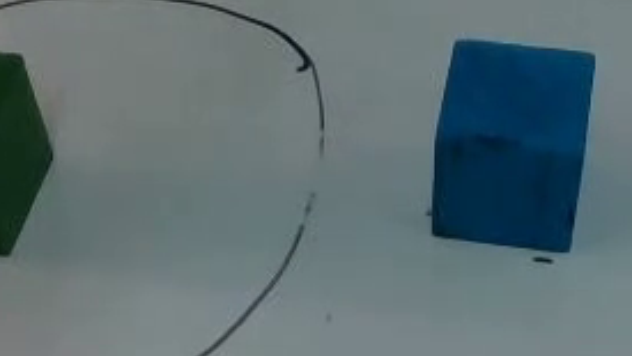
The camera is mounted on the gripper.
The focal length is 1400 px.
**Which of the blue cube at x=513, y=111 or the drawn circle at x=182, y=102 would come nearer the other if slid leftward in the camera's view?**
The blue cube.

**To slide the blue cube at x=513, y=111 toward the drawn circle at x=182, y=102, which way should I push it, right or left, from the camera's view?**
Left.

